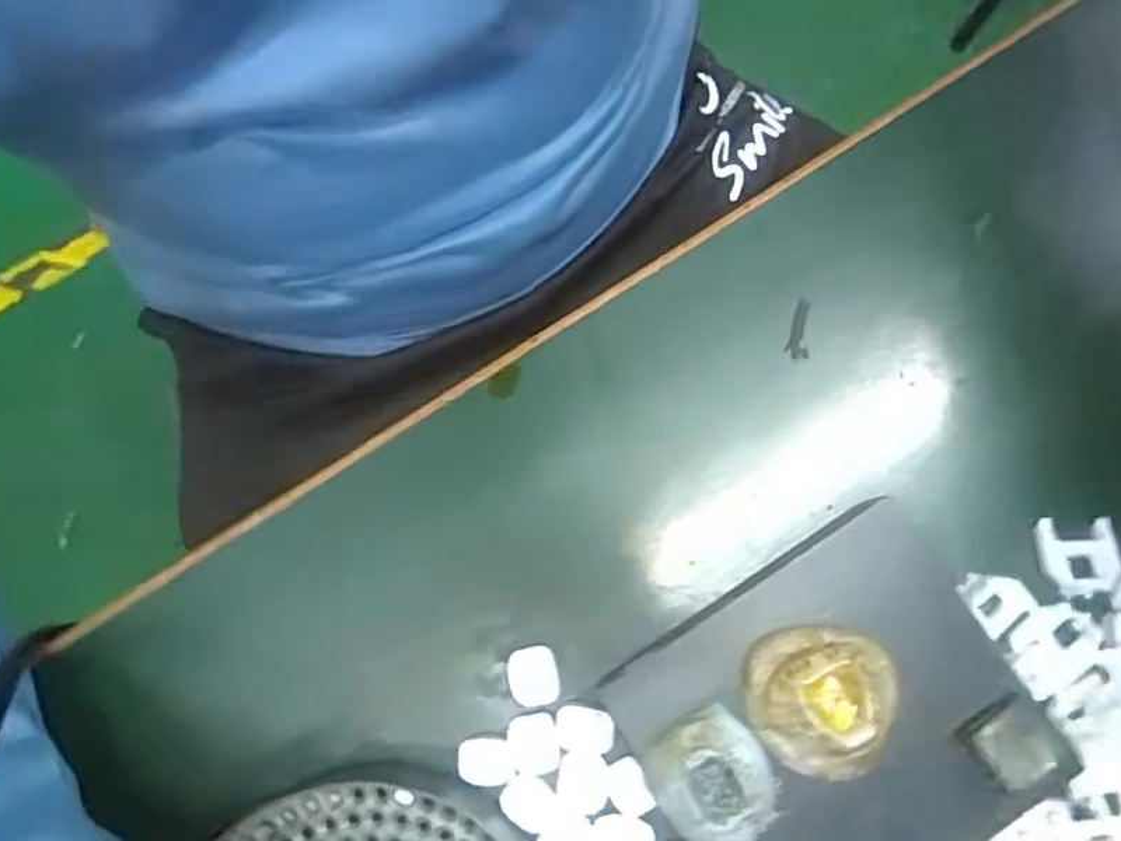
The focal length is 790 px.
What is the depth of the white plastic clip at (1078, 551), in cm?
24.9
